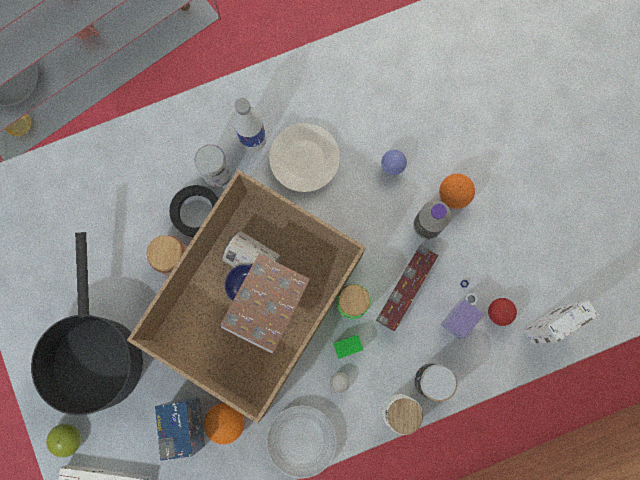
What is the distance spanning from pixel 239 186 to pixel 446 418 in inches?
47.94

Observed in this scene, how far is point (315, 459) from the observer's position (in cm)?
155.0

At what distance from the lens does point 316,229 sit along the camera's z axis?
156.8 cm

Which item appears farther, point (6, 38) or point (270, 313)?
point (6, 38)

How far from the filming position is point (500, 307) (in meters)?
1.552

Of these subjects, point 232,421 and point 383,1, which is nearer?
point 232,421

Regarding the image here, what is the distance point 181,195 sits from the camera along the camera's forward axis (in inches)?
63.85

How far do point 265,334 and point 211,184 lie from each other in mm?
375

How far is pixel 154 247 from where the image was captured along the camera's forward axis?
151.8 centimetres

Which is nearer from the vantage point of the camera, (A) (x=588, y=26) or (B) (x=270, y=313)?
(B) (x=270, y=313)

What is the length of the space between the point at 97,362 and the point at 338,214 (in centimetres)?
61.3

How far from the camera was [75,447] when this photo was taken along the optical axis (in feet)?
4.987

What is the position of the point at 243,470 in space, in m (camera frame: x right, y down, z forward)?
(-0.161, 0.486, 1.555)

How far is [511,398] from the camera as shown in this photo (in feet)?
7.798

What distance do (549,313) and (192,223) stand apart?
0.801m

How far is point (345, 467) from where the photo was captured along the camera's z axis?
7.697ft

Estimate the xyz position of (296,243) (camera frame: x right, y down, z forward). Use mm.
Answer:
(-52, 8, 1626)
